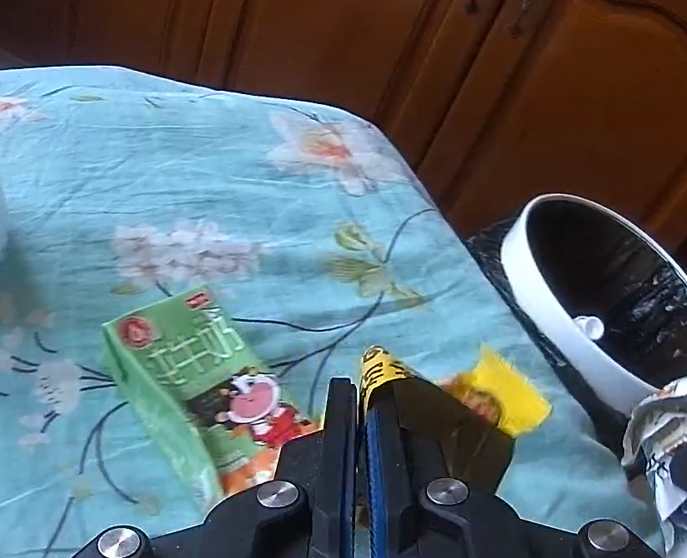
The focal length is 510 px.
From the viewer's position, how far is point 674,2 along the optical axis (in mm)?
527

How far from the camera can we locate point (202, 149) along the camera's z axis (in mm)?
320

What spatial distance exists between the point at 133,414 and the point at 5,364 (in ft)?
0.20

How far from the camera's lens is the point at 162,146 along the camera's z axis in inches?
12.17

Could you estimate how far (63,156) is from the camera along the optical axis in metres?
0.27

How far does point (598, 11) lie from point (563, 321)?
550mm

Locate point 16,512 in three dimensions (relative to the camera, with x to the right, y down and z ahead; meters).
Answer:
(-0.119, 0.086, 0.146)

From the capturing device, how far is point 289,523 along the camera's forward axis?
0.07m

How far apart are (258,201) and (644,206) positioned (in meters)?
0.69

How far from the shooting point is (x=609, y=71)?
63.2cm

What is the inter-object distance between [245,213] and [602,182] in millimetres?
656

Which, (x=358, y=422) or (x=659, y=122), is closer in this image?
(x=358, y=422)

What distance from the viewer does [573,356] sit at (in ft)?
0.92

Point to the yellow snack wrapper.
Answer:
(468, 425)

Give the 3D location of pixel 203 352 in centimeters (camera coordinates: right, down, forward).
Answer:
(-5.4, 2.8, 19.1)

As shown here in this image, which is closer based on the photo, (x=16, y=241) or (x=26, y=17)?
(x=16, y=241)

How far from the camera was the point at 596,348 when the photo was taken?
271 mm

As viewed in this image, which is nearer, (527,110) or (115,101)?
(115,101)
